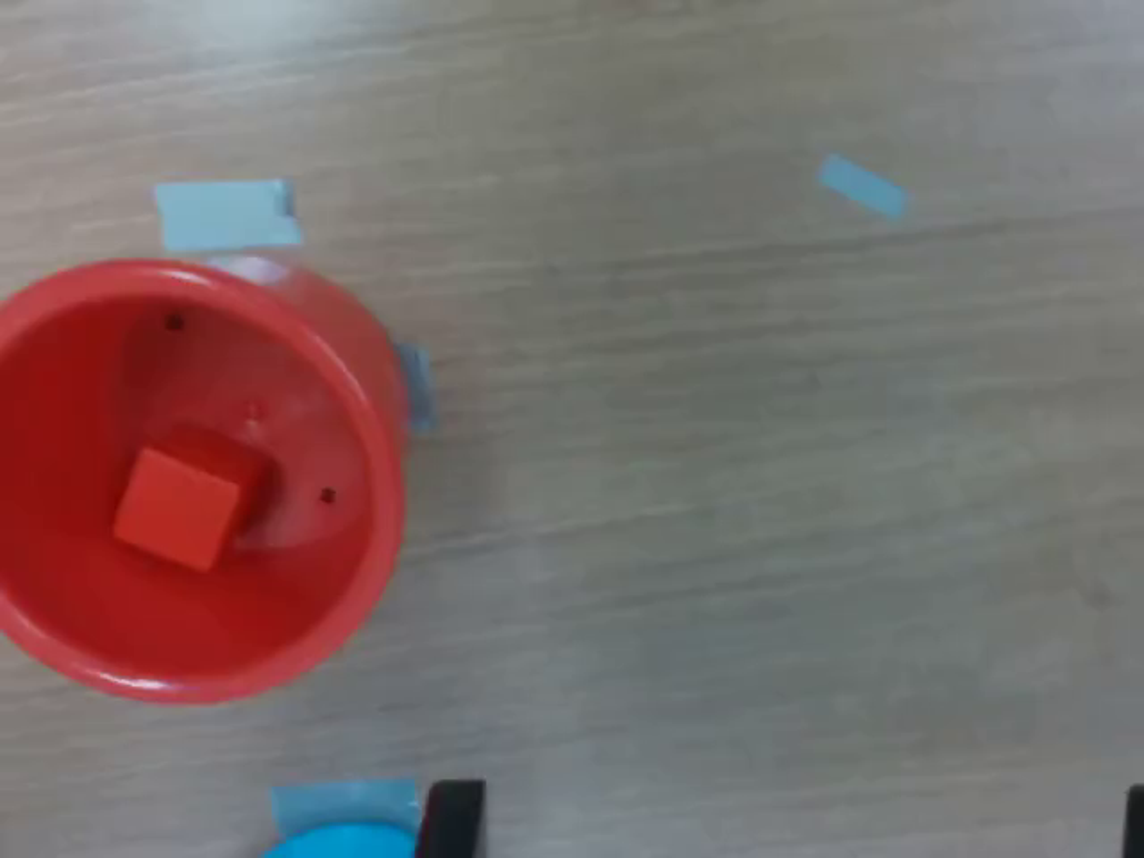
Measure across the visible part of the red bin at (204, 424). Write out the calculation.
Real size ≈ 9.3 cm
Opposite edges: (203, 265), (203, 701)
Apparent size = 701 - 265 = 436 px
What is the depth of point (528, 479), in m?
0.300
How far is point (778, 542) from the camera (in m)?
0.306
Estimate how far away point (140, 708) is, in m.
0.320
